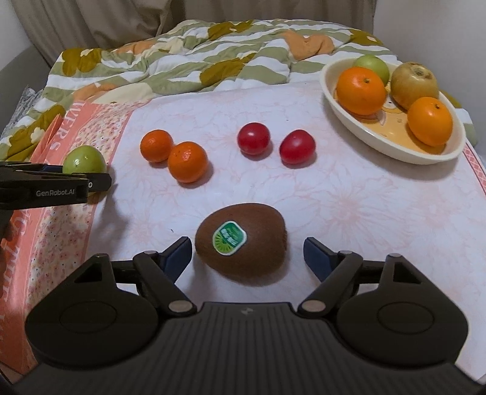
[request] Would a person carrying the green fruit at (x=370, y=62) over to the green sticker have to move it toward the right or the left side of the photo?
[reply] left
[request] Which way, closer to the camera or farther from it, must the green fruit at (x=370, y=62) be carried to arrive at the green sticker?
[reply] closer
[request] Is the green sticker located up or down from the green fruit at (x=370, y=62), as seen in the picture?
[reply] down
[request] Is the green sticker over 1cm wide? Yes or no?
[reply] yes
